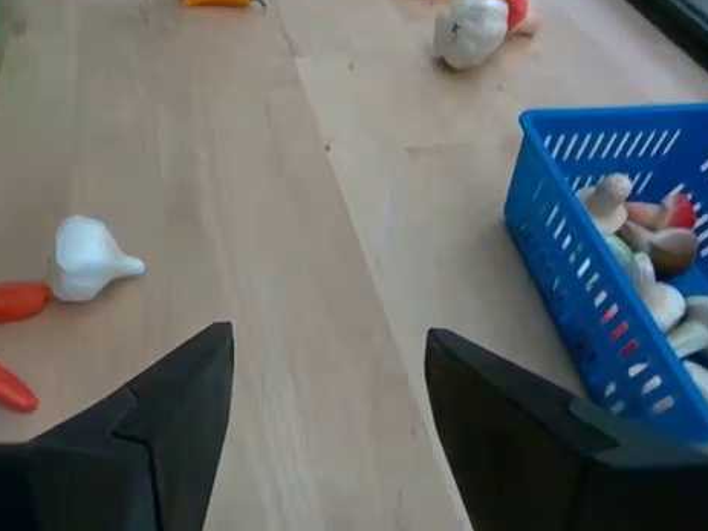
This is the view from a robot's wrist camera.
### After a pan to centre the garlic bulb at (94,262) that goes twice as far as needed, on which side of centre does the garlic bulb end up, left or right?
right

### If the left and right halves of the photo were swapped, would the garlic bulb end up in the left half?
no

